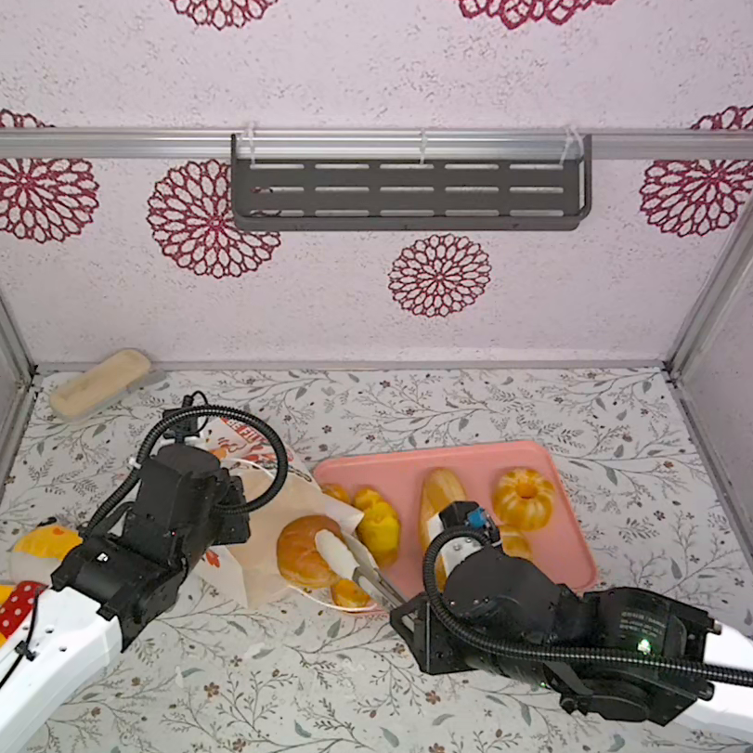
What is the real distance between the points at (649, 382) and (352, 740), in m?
0.82
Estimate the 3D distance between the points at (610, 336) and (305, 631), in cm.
77.3
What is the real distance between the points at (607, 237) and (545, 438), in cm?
33.3
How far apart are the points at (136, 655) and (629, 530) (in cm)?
72.4
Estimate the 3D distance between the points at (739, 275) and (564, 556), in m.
0.55
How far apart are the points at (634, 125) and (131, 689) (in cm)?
100.8
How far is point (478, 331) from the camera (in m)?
1.24
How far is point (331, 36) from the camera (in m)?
0.86
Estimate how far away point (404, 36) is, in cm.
85.8
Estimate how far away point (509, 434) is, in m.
1.16
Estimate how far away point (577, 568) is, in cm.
98.6
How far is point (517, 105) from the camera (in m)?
0.93
